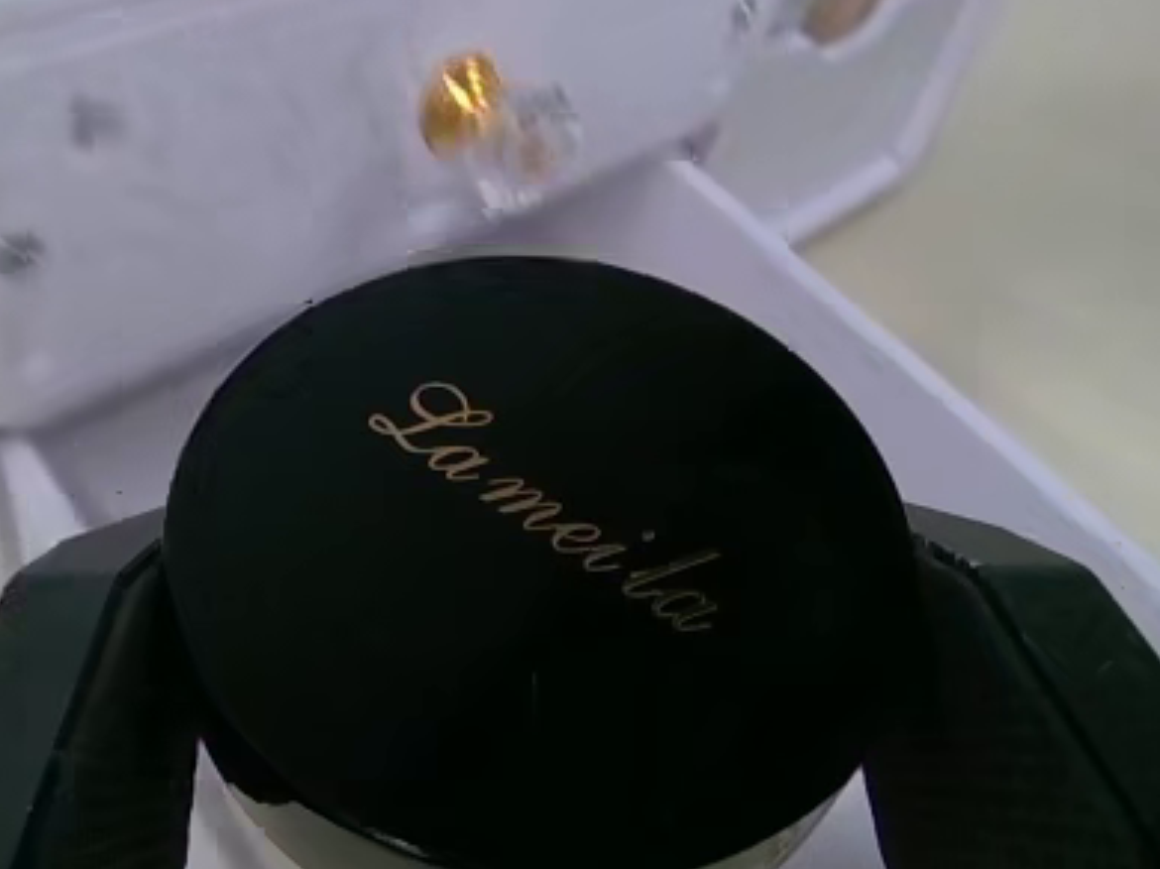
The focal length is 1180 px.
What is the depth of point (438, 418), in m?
0.084
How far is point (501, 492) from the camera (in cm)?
8.1
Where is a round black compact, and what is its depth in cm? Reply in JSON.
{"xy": [536, 552], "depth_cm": 7.8}
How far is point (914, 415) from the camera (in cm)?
20.3
